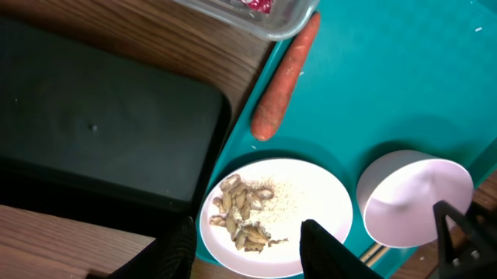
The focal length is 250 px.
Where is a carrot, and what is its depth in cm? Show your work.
Pixel: (275, 101)
Edge pixels: (257, 139), (319, 14)
Apparent size = √((319 - 257)² + (139 - 14)²) = 140 px
Actual size ≈ 12.8 cm
Distance from the camera = focal length · actual size / apparent size = 250 · 12.8 / 140 = 22.9 cm
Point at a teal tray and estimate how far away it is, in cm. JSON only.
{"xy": [396, 90], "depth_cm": 26.6}
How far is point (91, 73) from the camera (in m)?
0.243
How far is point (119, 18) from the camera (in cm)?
22.9
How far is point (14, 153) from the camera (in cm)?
27.5
